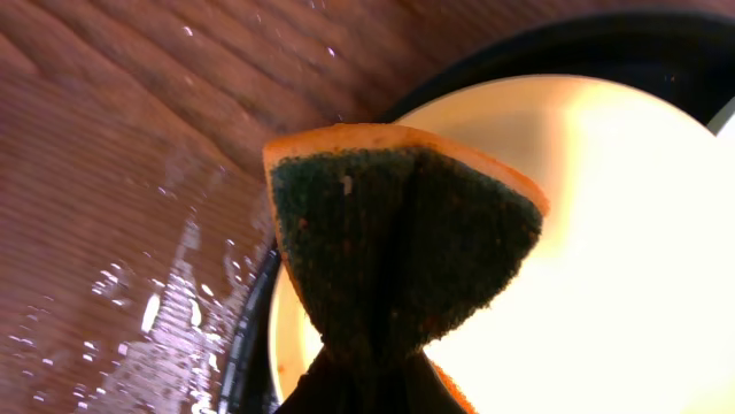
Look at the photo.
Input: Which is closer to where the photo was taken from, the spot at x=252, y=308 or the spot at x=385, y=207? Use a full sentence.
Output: Comparing how far the spot at x=252, y=308 and the spot at x=385, y=207 are from the camera, the nearer is the spot at x=385, y=207.
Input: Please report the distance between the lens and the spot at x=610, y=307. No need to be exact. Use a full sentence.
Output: By my estimate, the spot at x=610, y=307 is 6 inches from the camera.
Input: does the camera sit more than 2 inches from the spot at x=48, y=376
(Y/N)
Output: Y
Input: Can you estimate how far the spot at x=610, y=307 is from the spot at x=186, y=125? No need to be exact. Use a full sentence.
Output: A string stretched from the spot at x=186, y=125 to the spot at x=610, y=307 would measure 7 inches.
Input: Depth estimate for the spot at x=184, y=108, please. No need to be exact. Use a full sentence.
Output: The distance between the lens and the spot at x=184, y=108 is 6 inches.
